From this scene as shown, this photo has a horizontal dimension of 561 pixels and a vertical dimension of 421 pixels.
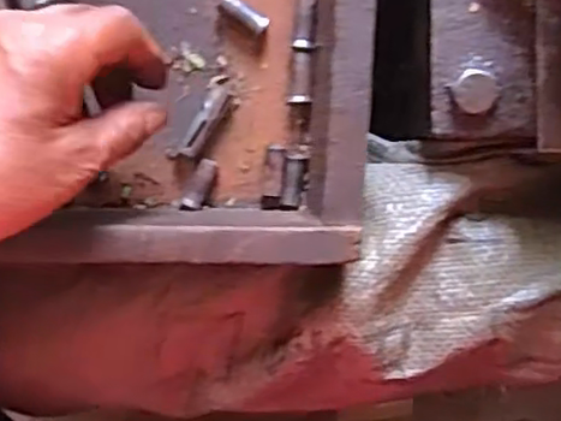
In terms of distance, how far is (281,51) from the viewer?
0.378 meters

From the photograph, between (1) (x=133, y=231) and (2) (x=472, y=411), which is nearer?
(1) (x=133, y=231)

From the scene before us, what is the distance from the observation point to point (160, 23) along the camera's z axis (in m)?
0.374

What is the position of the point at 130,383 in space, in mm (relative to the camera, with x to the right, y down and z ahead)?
(-76, 87, 392)

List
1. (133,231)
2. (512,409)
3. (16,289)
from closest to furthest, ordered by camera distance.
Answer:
(133,231) < (16,289) < (512,409)

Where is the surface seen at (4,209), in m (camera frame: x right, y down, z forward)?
(-0.100, 0.000, 0.280)

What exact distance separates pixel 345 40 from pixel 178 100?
9.5 centimetres

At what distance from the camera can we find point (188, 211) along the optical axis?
0.383 metres

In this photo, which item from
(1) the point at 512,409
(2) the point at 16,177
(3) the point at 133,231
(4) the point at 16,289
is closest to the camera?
(2) the point at 16,177

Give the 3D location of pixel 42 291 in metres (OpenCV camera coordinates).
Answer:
(-0.117, 0.040, 0.381)

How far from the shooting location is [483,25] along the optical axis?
351mm

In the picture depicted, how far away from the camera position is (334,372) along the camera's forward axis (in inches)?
15.50

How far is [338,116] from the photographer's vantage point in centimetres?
33.3

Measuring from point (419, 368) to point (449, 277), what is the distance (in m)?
0.048

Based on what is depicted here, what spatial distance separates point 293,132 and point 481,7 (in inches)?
4.11

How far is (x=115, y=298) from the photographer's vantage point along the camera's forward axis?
0.390 m

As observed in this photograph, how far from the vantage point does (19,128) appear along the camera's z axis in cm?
27.5

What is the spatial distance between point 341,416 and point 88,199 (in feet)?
1.494

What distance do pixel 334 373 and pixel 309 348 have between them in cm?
2.6

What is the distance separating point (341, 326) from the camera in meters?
0.375

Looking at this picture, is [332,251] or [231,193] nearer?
[332,251]

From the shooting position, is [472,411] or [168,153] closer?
[168,153]

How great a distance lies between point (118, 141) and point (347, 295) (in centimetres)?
13.2
